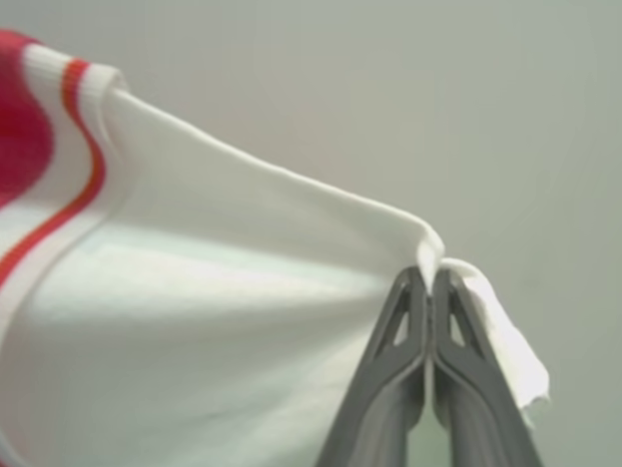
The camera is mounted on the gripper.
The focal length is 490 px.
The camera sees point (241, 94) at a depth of 21.1 cm.
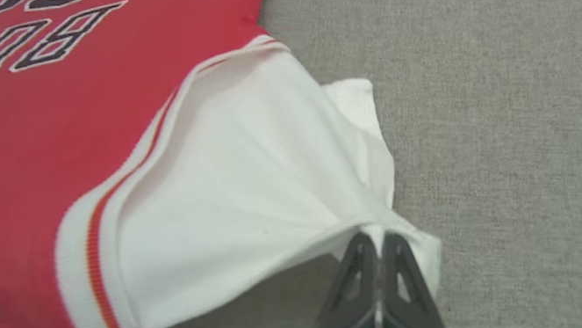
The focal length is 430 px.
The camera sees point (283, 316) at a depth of 15.1 cm.
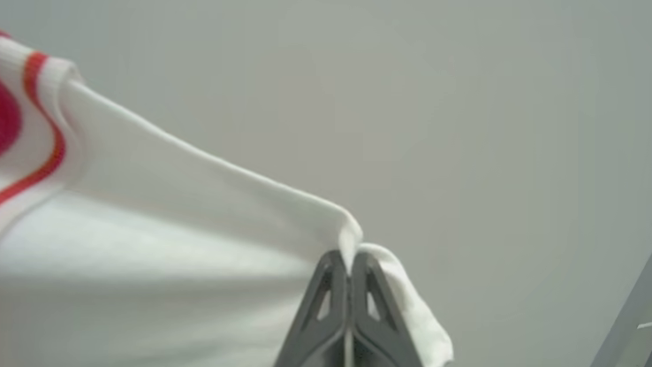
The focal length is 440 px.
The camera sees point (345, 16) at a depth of 46.4 cm.
